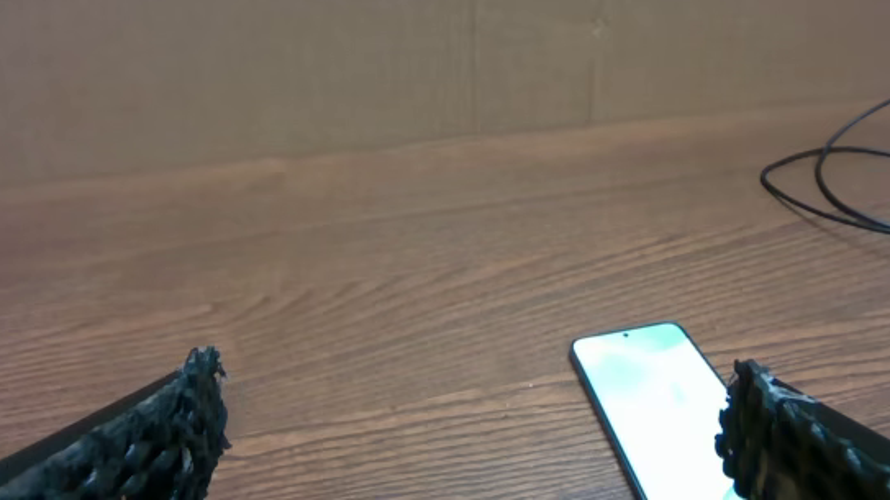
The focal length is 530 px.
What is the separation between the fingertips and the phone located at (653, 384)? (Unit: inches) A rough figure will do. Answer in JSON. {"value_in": 9}
